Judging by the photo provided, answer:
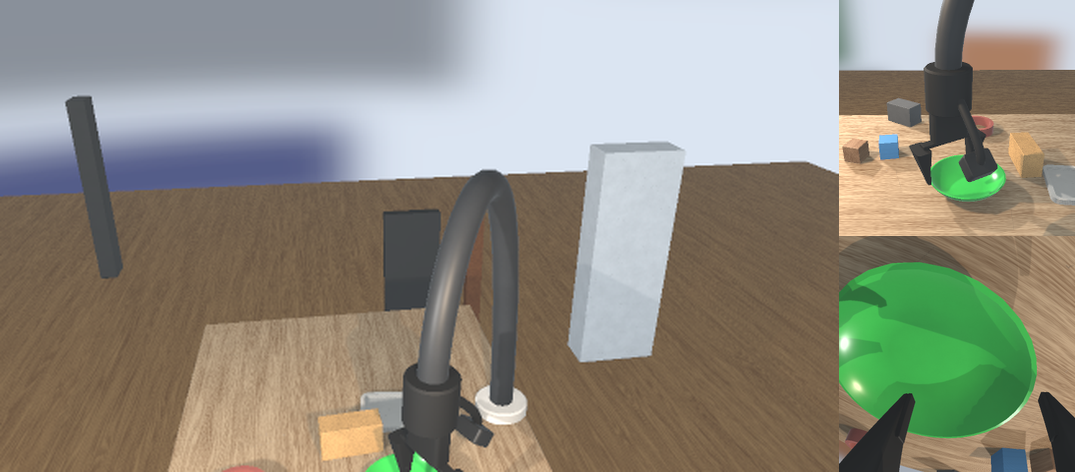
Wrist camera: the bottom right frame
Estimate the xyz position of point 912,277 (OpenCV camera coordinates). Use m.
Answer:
(-0.021, -0.035, 0.073)

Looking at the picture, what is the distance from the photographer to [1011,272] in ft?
0.277

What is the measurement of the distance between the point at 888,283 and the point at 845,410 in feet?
0.693

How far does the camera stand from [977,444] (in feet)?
0.696

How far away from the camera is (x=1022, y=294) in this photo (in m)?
0.091

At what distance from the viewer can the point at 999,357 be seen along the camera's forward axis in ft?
0.353

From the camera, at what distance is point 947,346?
0.115 m

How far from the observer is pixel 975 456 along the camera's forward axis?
9.64 inches

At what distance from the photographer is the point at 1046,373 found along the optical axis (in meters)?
0.125

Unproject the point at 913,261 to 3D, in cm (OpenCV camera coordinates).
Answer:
(-2.6, -5.2, 8.7)

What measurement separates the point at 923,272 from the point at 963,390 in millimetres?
99

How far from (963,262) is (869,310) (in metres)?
0.062

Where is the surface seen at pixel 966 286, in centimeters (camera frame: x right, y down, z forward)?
(0.3, -2.8, 6.9)

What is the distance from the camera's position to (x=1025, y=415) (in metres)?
0.161

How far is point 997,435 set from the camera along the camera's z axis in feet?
0.630
